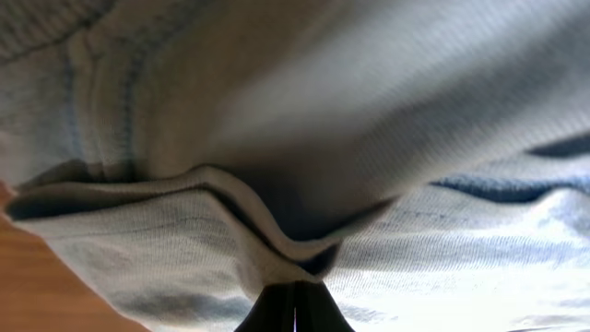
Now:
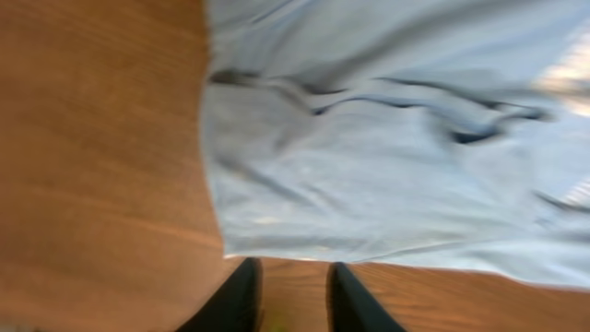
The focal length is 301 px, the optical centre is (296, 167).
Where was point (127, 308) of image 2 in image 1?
out of view
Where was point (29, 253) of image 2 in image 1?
out of view
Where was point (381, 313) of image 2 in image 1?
on the gripper
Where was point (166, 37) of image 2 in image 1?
out of view
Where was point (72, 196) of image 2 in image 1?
out of view
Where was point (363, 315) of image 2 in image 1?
on the gripper
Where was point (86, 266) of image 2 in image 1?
out of view
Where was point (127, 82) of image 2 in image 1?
out of view
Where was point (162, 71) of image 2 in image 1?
out of view
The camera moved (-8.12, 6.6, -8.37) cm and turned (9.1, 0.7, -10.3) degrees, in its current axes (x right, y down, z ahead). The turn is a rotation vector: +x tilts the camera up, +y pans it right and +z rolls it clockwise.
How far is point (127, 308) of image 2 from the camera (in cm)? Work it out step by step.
Match in image 1: out of view, so can't triangulate
Depth by eye ~ 31.4 cm
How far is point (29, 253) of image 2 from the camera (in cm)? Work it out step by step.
Match in image 1: out of view, so can't triangulate
Depth by eye ~ 26.8 cm
